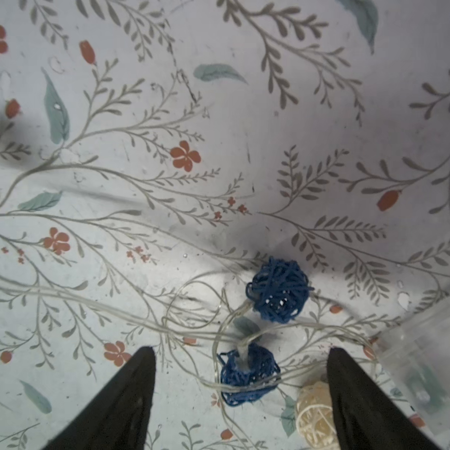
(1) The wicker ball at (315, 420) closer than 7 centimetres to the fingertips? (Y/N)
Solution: N.
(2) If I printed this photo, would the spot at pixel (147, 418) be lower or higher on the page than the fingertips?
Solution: Lower.
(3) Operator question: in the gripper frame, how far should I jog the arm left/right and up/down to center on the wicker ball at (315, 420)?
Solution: Right 4.4 centimetres, then down 8.2 centimetres.
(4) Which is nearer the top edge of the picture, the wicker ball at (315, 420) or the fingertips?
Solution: The fingertips.
